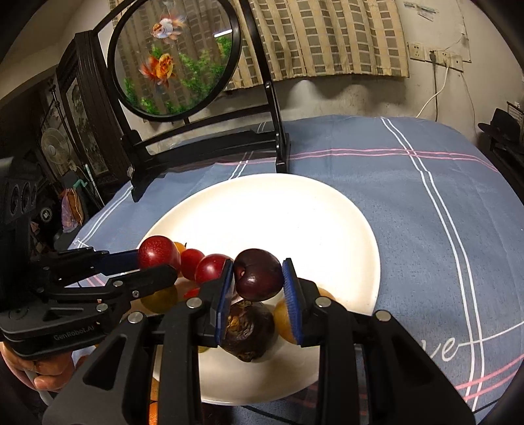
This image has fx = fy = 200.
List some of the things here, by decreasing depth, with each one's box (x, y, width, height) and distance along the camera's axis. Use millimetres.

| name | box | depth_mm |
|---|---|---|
| red cherry tomato | [181, 248, 24, 32] | 184 |
| white plate | [144, 174, 236, 231] | 181 |
| red cherry tomato | [195, 254, 37, 31] | 155 |
| yellow round fruit | [273, 287, 62, 58] | 121 |

